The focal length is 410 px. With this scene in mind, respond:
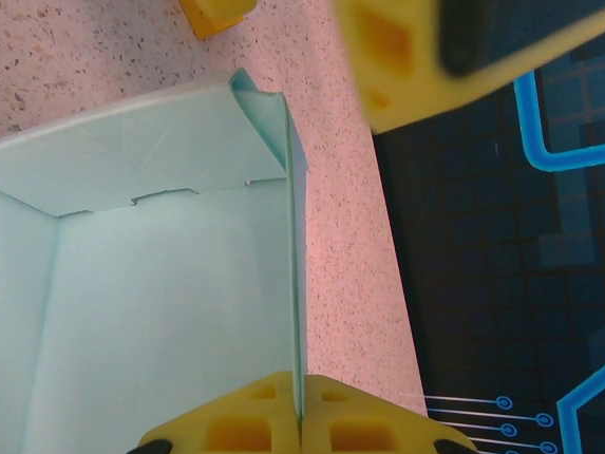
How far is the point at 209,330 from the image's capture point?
0.434 ft

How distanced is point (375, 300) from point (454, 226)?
0.446 feet

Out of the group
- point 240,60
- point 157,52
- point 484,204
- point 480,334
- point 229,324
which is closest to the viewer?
point 229,324

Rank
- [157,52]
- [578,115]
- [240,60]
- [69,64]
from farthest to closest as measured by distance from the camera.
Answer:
[578,115] > [240,60] > [157,52] > [69,64]

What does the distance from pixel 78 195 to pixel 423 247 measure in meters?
0.415

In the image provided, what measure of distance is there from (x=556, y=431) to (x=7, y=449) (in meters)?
0.534

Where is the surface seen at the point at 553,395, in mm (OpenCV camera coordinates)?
(281, 189, 457)

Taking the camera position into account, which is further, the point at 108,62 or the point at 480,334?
the point at 480,334

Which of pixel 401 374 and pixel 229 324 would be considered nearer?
pixel 229 324

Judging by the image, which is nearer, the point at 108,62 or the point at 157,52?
the point at 108,62

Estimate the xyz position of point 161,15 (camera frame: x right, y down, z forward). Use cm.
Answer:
(-7.4, -11.1, 21.8)

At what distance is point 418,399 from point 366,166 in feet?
0.924

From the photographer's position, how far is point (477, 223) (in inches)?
17.93

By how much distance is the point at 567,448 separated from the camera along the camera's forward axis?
0.463 metres

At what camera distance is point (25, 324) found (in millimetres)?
142

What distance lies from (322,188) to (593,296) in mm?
306

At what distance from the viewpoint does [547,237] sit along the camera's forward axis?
42.6 cm

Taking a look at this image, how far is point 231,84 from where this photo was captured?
3.85 inches

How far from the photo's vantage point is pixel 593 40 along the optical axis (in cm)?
37.3

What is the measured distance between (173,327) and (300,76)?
258 mm

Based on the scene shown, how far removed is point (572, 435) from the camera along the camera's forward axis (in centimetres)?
45.7

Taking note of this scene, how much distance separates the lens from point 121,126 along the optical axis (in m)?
0.108

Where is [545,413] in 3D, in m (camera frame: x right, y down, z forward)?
(0.277, 0.213, 0.465)
